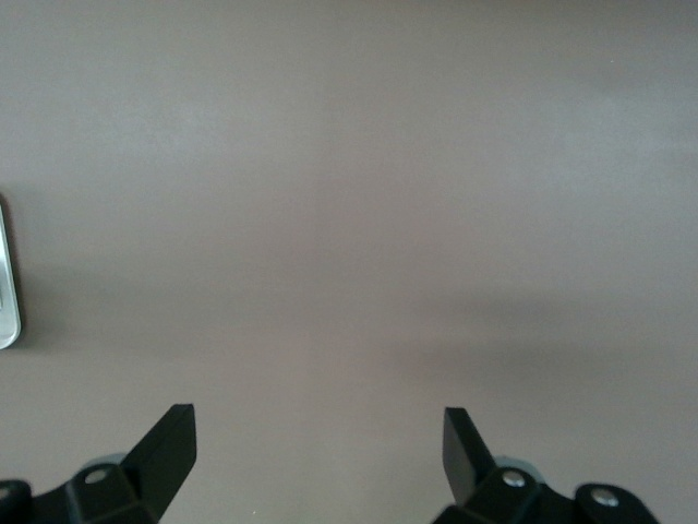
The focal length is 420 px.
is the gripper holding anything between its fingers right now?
no, there's nothing between the fingers.
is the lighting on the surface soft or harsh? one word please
soft
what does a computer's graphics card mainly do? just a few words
renders images for the display
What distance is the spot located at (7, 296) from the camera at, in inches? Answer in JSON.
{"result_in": 21.5}
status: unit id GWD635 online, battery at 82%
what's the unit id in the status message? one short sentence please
the unit id is GWD635.
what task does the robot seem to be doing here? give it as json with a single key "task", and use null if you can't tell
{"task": null}
